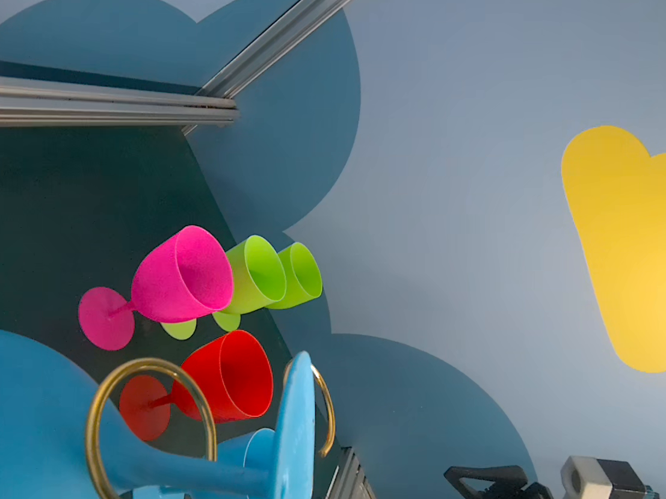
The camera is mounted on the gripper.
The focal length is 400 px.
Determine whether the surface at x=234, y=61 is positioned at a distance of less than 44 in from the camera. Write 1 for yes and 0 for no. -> 1
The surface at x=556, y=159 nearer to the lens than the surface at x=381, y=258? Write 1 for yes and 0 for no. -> 1
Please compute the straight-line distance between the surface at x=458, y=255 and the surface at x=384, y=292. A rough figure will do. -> 5 in
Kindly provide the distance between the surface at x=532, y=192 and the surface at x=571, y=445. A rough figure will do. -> 17 in
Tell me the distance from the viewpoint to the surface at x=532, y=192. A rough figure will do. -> 27 in
